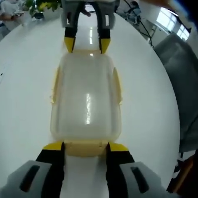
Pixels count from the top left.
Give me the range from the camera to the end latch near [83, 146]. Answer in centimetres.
10.0 centimeters.
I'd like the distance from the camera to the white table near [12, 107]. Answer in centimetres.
11.6 centimeters.
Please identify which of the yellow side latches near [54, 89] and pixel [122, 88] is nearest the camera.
The yellow side latches near [54, 89].
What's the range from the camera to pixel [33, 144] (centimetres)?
10.2 centimeters.
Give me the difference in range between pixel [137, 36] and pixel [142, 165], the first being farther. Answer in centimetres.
25.9 centimeters.
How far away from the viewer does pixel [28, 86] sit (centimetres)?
13.9 centimeters.
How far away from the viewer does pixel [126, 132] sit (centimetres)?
13.9 centimeters.
